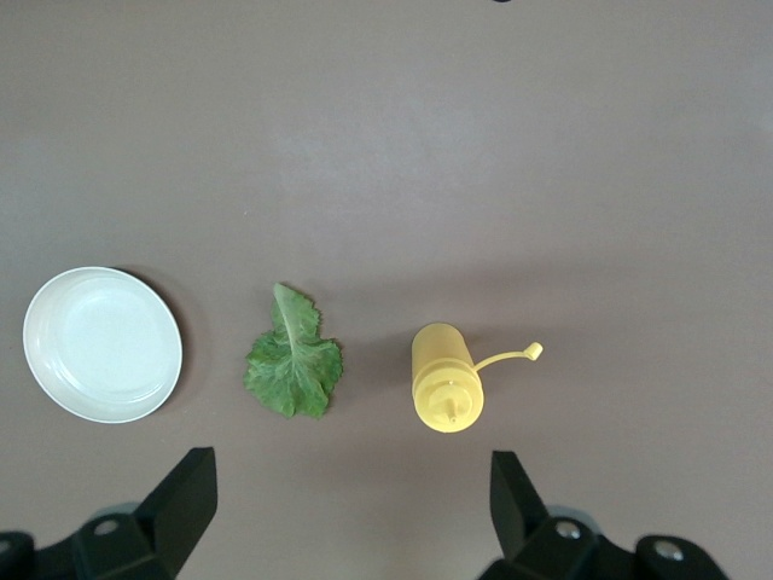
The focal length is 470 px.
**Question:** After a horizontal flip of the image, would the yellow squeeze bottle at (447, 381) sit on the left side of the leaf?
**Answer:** Yes

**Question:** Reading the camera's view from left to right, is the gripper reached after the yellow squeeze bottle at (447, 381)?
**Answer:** No

